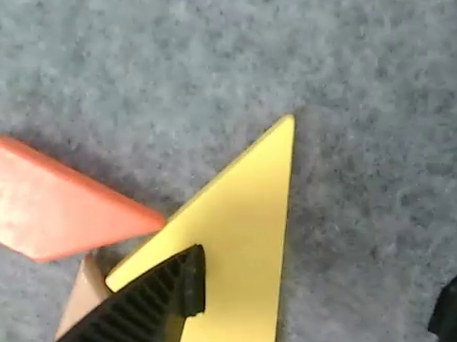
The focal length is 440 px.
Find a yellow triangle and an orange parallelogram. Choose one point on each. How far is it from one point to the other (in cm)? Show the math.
Yellow triangle: at (230, 257), depth ≈ 12.8 cm
Orange parallelogram: at (26, 208), depth ≈ 12.0 cm
Offset across the image ≈ 5.7 cm
Depth offset = 12.8 - 12.0 = 0.8 cm
Distance = √(offset across the image² + depth offset²) = √(5.7² + 0.8²) = 5.8 cm
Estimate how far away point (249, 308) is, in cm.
13.2
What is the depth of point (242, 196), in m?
0.123
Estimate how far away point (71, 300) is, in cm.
12.8
